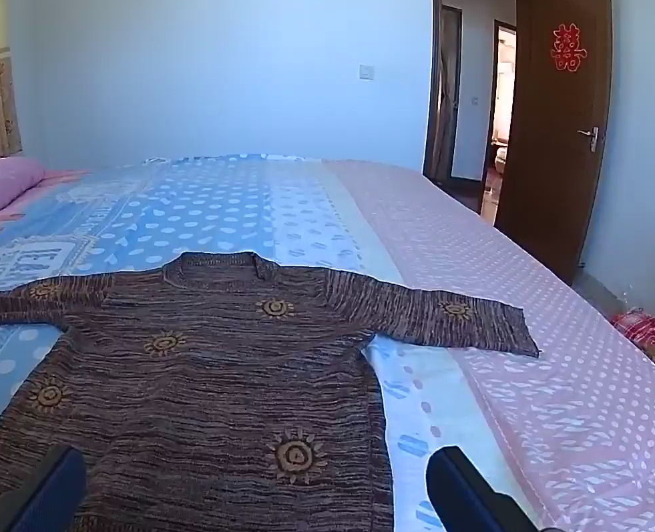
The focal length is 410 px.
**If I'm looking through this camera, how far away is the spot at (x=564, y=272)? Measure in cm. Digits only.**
237.0

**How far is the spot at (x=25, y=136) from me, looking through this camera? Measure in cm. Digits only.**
183.2

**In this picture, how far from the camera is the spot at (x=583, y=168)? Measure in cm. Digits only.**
213.5

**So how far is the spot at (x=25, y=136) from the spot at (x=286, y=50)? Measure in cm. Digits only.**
162.6

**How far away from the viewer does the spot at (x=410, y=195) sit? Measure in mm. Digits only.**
1232

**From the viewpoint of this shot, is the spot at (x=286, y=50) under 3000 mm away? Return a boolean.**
true

